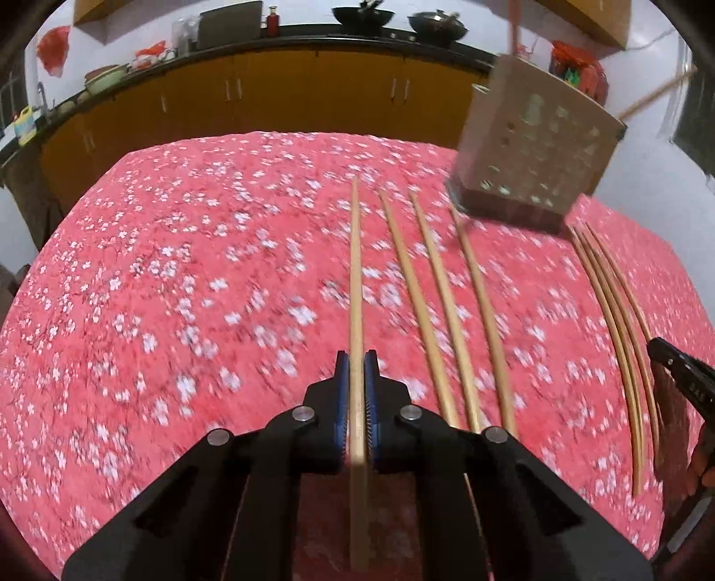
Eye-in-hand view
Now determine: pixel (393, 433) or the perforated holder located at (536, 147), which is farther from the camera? the perforated holder located at (536, 147)
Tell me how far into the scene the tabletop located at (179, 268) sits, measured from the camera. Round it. about 15 cm
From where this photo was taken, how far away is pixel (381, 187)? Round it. about 23 cm
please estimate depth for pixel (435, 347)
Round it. about 14 cm
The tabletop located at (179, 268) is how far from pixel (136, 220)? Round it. about 10 cm
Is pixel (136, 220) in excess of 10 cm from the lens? yes
